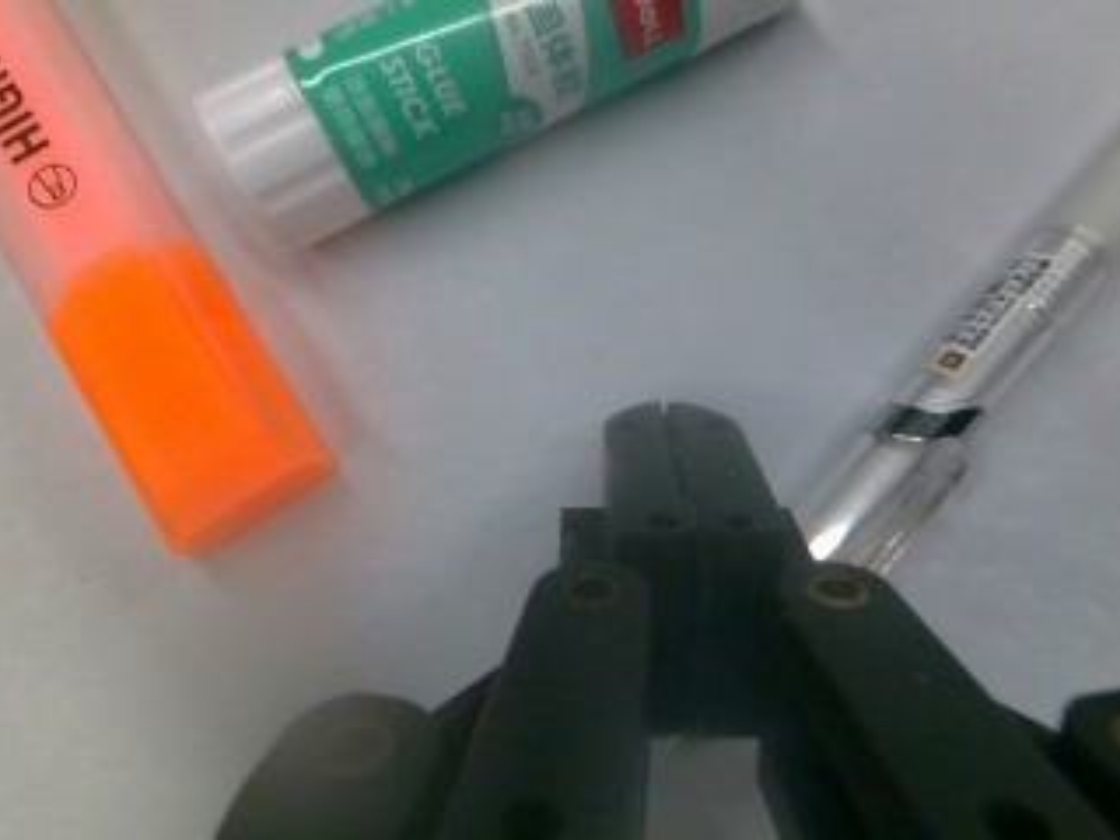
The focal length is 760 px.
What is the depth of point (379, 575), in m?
0.111
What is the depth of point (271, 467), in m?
0.102
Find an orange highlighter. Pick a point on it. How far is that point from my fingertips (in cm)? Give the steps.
Where the fingertips would meet: at (657, 463), depth ≈ 11.2 cm
Orange highlighter: at (215, 439), depth ≈ 10.2 cm
Ahead = object depth - fingertip depth = 10.2 - 11.2 = -1.0 cm
Right of the fingertips ≈ -6.0 cm
Down from the fingertips ≈ -0.4 cm
Straight-line distance = sqrt(ahead^2 + right^2 + down^2) = sqrt((-1.0)^2 + (-6.0)^2 + (-0.4)^2) = 6.1 cm
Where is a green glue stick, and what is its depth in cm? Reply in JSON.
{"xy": [421, 85], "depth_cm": 10.3}
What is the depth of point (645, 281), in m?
0.120
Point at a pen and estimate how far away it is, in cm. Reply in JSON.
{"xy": [880, 495], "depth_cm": 11.2}
